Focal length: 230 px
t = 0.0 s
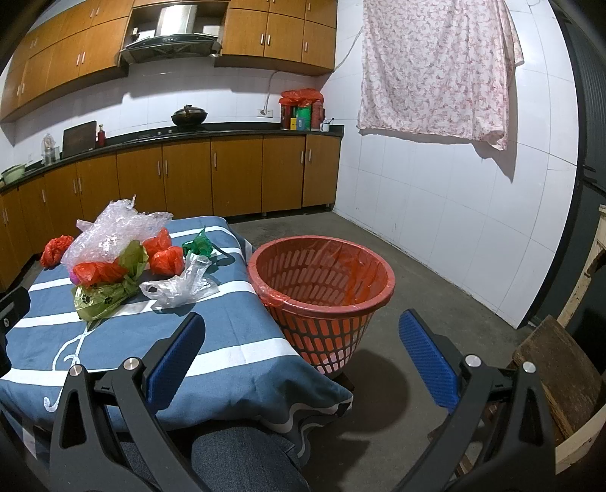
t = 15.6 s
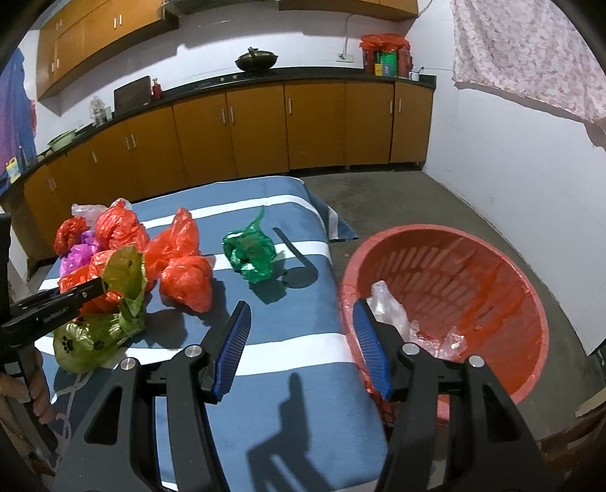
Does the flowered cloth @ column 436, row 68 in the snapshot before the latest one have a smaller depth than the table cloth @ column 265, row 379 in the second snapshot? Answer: No
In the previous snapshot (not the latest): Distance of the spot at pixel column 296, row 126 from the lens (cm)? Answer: 196.3 centimetres
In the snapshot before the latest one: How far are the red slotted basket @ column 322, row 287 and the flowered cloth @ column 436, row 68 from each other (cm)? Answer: 145.4 centimetres
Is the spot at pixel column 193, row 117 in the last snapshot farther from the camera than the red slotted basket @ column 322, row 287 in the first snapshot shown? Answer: Yes
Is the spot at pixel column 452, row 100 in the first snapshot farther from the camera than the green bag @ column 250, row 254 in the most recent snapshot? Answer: Yes
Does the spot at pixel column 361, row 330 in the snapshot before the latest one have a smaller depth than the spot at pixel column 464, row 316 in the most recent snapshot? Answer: No
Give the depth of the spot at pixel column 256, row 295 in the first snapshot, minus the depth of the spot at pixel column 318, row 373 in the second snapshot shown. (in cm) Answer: 19.9 centimetres
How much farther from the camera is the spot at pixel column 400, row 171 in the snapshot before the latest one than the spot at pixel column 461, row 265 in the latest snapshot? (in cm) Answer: 116.4 centimetres
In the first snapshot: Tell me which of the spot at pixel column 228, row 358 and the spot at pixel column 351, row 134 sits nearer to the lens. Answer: The spot at pixel column 228, row 358
